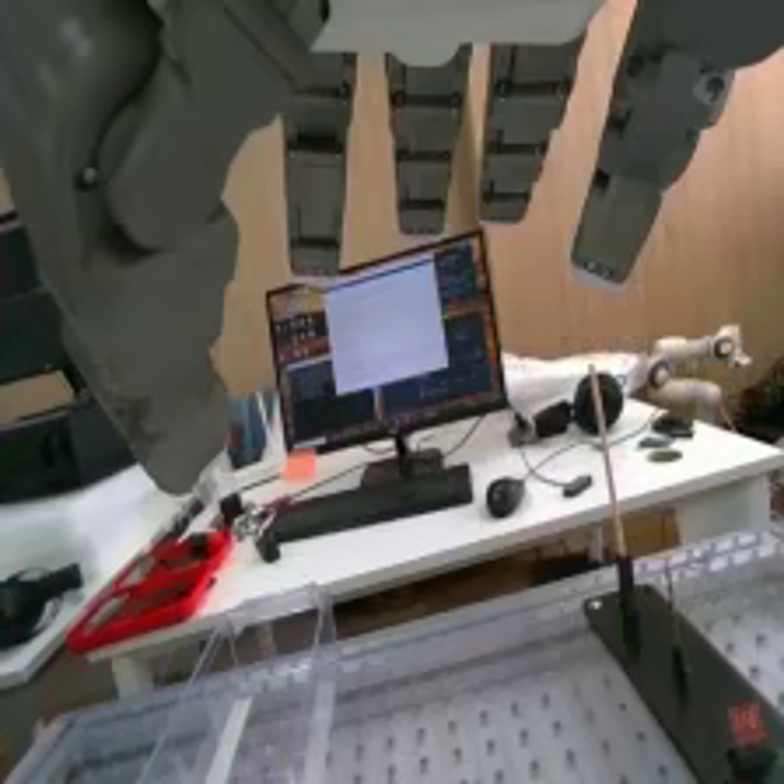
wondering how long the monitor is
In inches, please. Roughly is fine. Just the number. 21
